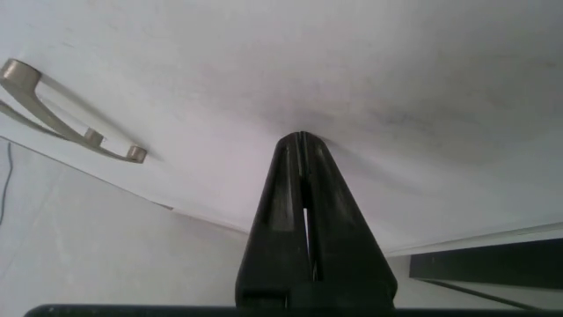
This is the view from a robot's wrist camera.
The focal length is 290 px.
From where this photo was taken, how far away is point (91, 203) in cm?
93.4

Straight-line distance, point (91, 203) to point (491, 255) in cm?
106.2

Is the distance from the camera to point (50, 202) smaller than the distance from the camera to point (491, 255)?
no

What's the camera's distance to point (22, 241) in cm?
91.6

